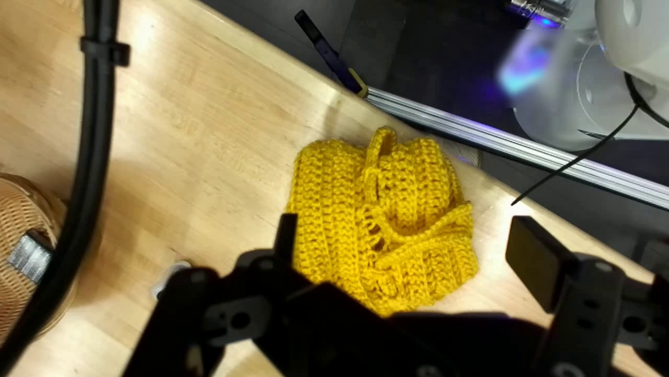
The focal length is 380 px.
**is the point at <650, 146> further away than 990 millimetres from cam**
Nope.

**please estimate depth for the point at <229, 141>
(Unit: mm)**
~378 millimetres.

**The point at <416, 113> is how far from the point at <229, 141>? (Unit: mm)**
~246 millimetres.

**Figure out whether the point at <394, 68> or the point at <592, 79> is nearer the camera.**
The point at <592, 79>.

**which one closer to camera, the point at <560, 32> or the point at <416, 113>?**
The point at <560, 32>.

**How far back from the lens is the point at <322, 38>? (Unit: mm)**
~555 millimetres.

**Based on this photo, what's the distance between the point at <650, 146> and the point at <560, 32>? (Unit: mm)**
~202 millimetres.

